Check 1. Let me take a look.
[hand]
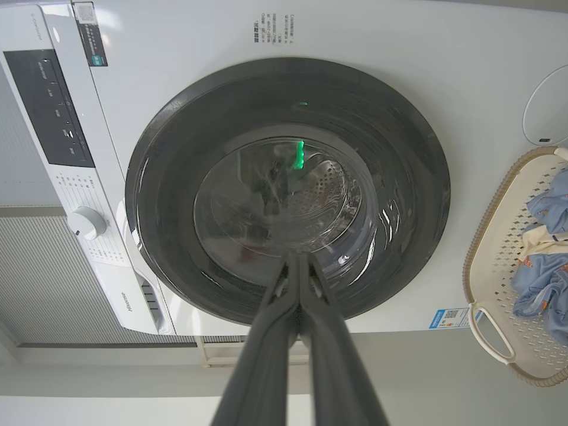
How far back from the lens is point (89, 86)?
Approximately 350 millimetres.
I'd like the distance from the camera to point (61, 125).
Approximately 377 millimetres.
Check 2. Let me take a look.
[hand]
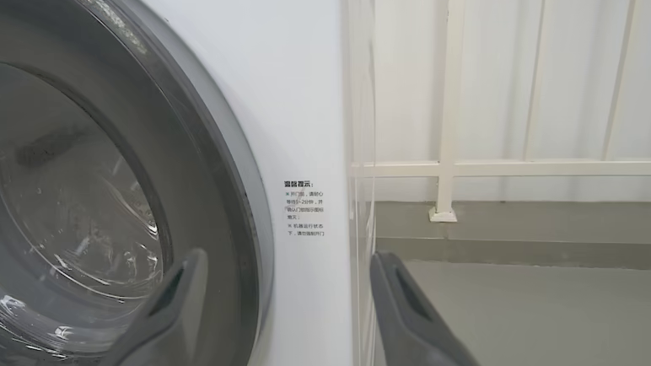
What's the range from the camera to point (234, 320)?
About 297 millimetres from the camera.
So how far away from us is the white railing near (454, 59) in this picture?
That's 1008 millimetres.
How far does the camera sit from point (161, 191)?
Point (161, 191) sits about 283 millimetres away.
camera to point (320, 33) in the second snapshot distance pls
267 millimetres, roughly.
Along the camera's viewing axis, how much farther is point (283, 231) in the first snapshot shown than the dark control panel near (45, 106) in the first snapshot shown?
The gap is 155 millimetres.
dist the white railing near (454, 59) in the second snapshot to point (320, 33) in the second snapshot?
approx 821 millimetres
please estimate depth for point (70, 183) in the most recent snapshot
It's 387 millimetres away.
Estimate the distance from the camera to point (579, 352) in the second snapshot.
812 millimetres, roughly.
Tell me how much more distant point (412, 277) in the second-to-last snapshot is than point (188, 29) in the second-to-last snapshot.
Point (412, 277) in the second-to-last snapshot sits 183 millimetres further back.
